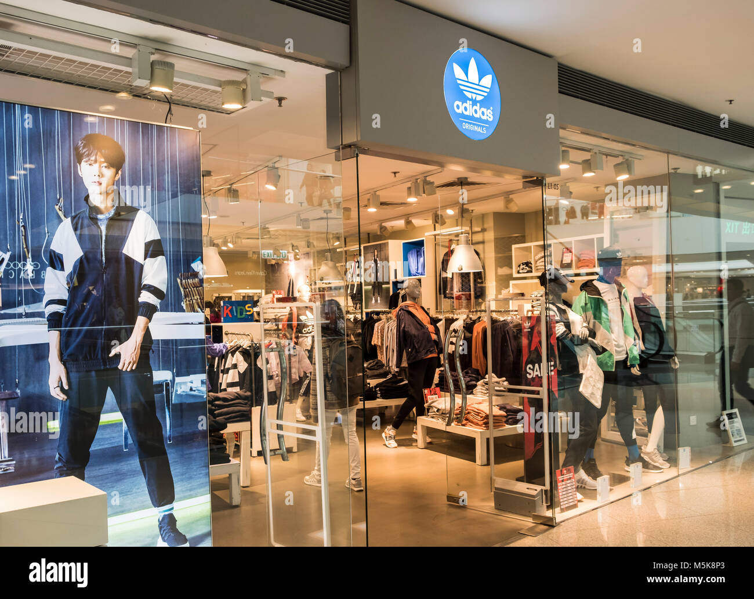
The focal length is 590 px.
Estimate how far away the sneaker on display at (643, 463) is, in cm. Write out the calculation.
Opposite edges: (625, 467), (663, 468)
Physical size: about 34.1 cm
Size in pixels = sqrt((663 - 625)^2 + (468 - 467)^2) = 38 px
Depth = focal length * physical size / size in pixels = 590 * 34.1 / 38 = 529.4 cm
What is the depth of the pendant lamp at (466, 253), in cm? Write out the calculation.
Opposite edges: (464, 233), (464, 272)
Physical size: about 30.0 cm
Size in pixels = 272 - 233 = 39 px
Depth = focal length * physical size / size in pixels = 590 * 30.0 / 39 = 453.8 cm
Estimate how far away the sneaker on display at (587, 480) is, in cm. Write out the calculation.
Opposite edges: (576, 472), (596, 490)
Physical size: about 21.1 cm
Size in pixels = sqrt((596 - 576)^2 + (490 - 472)^2) = 27 px
Depth = focal length * physical size / size in pixels = 590 * 21.1 / 27 = 461.1 cm
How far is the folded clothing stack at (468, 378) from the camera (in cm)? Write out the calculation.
Opposite edges: (438, 379), (483, 377)
Physical size: about 36.4 cm
Size in pixels = sqrt((483 - 438)^2 + (379 - 377)^2) = 45 px
Depth = focal length * physical size / size in pixels = 590 * 36.4 / 45 = 477.2 cm
